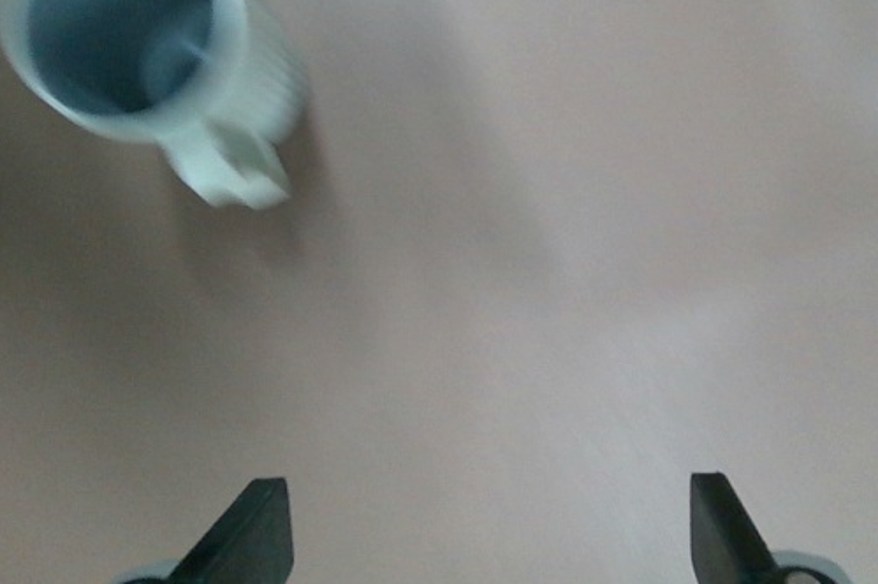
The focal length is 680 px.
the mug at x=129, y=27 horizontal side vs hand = Left.
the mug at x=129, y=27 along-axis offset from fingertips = 15.7 centimeters.
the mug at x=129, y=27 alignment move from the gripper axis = Left: 17.0 centimeters, up: 13.7 centimeters.
